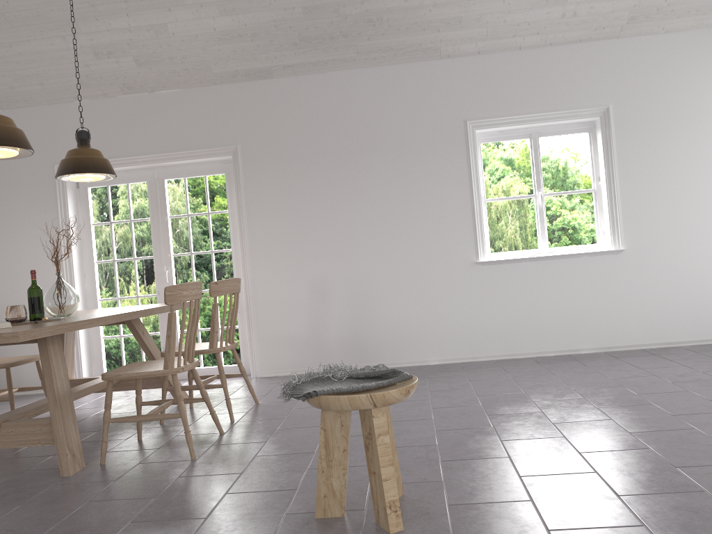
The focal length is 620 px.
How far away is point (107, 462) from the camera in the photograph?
3.21m

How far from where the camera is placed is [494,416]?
3.45 m

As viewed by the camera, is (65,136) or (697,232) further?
(65,136)

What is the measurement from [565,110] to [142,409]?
4.18 metres

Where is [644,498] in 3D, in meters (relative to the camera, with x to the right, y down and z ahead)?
(1.02, 0.82, 2.17)

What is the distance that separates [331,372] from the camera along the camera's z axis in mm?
2378

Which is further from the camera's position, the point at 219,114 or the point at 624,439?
the point at 219,114

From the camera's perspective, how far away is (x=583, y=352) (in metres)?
5.26

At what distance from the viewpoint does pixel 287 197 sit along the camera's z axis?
5475mm

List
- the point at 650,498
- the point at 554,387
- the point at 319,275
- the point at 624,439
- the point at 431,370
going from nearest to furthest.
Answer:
1. the point at 650,498
2. the point at 624,439
3. the point at 554,387
4. the point at 431,370
5. the point at 319,275

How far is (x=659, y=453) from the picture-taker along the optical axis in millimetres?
2616

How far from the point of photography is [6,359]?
14.8ft

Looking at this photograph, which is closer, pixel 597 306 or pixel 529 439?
pixel 529 439

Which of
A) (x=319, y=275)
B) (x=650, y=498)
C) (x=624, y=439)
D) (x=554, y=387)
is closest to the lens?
(x=650, y=498)

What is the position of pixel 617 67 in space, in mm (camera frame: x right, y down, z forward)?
(2222, -1697, 5234)

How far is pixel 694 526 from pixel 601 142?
4.01 metres

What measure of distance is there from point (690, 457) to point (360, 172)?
356cm

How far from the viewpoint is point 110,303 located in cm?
584

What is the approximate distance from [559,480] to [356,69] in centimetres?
403

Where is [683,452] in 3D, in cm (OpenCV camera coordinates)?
(139, 78, 261)

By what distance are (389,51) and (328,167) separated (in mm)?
1114

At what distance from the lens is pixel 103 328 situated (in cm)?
585

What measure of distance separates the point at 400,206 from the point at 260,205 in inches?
48.9
